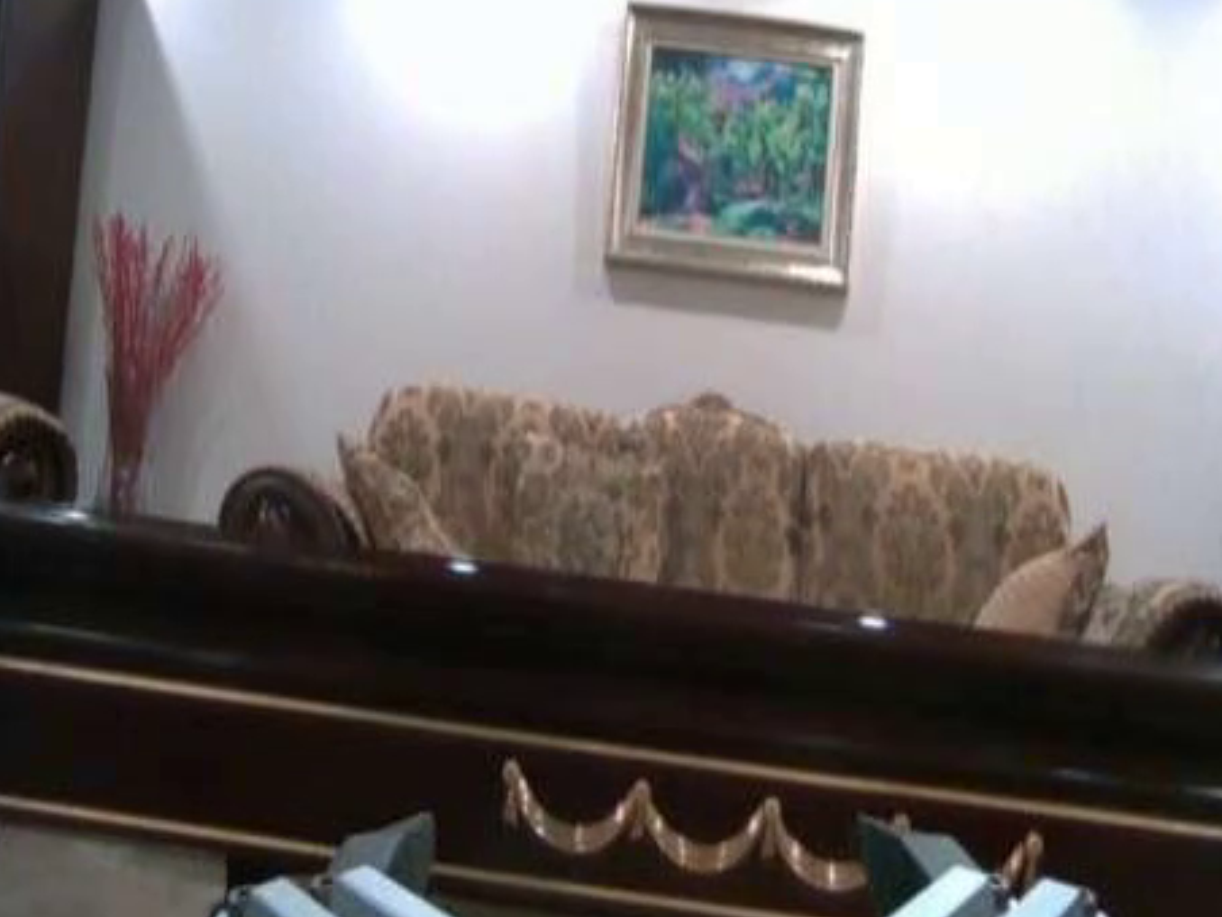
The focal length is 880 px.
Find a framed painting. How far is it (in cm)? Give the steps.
Position in the image: (734, 185)
Edge pixels: (619, 135), (855, 158)
Size in pixels = √((855 - 619)² + (158 - 135)²) = 237 px
Real size ≈ 76.4 cm
Distance = focal length × real size / size in pixels = 880 × 76.4 / 237 = 283.7 cm
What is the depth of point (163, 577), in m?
0.752
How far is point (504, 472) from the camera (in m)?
2.452
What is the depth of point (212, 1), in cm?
294.3
